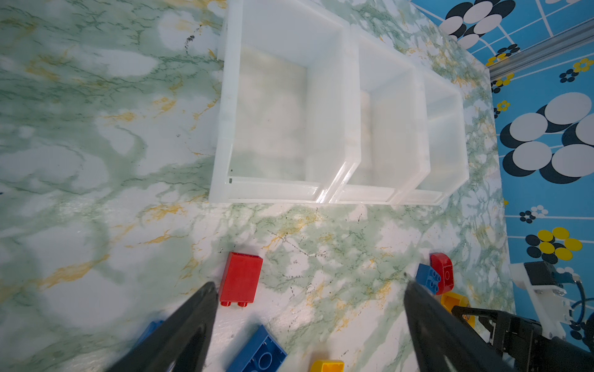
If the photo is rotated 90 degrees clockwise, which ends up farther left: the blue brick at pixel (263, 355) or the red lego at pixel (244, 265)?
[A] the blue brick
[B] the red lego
A
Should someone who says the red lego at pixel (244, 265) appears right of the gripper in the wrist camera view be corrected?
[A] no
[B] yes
B
